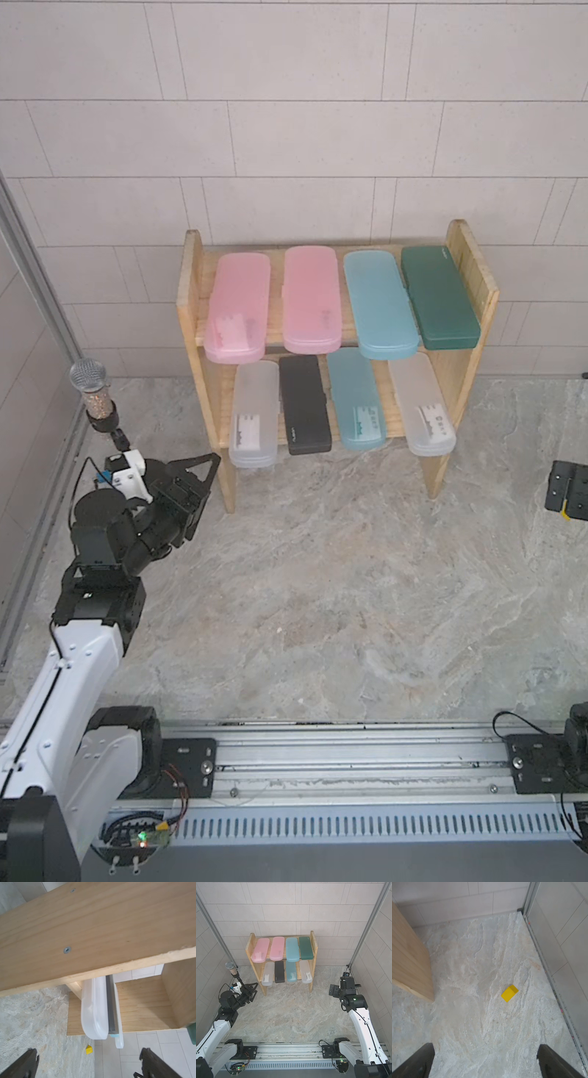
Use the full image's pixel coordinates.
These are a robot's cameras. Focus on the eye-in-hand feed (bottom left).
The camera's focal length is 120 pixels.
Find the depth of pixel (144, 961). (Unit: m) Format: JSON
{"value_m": 0.109}

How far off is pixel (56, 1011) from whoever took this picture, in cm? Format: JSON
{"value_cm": 43.1}

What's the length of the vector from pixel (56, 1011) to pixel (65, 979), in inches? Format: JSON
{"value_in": 13.6}

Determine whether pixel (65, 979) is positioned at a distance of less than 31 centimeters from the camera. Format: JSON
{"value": true}

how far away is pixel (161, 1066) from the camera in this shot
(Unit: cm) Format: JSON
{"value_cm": 7.1}

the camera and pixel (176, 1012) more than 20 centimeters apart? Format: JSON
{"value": true}

